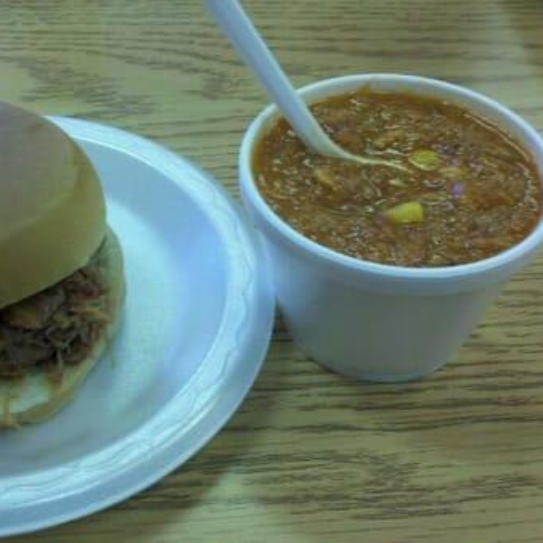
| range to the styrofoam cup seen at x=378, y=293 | 0.337m |
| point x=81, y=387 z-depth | 0.377m |
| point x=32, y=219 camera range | 0.350m |
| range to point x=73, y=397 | 0.375m |
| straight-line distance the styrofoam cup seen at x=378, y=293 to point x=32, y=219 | 0.092m |
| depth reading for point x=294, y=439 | 0.357m |
